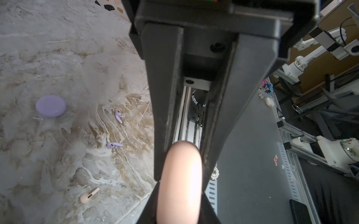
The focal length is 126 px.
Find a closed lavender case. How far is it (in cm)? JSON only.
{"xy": [51, 106], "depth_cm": 27.4}
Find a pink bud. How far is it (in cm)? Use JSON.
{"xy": [89, 195], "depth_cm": 23.9}
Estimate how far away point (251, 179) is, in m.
0.42
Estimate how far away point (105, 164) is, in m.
0.28
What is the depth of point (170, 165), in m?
0.07
